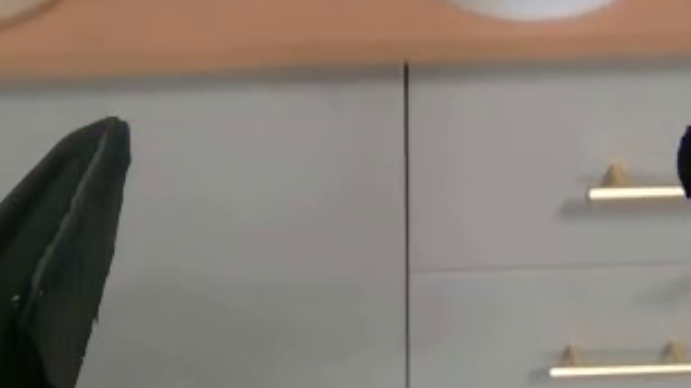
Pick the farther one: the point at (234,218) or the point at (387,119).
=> The point at (234,218)
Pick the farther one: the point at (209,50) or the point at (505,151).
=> The point at (505,151)
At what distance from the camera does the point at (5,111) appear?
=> About 483 mm
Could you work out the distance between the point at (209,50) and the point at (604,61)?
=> About 243 mm
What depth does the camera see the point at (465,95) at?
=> About 468 mm
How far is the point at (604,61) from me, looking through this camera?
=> About 450 mm
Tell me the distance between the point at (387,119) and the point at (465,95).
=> About 54 mm
